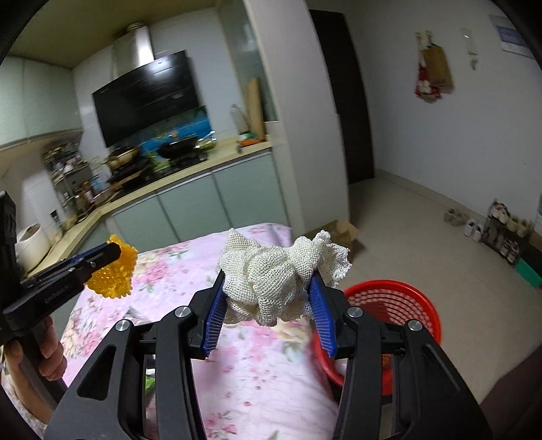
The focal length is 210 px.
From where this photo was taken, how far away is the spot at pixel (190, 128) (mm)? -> Its depth is about 1500 mm.
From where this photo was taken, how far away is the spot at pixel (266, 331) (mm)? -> Its depth is about 291 mm.
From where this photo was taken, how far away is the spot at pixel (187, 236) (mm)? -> Its depth is about 1304 mm.
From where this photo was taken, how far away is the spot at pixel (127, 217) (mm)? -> Its depth is about 1115 mm.
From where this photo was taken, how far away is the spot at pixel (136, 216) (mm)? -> Its depth is about 1134 mm.
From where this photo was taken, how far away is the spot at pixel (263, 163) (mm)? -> Its depth is about 1252 mm.
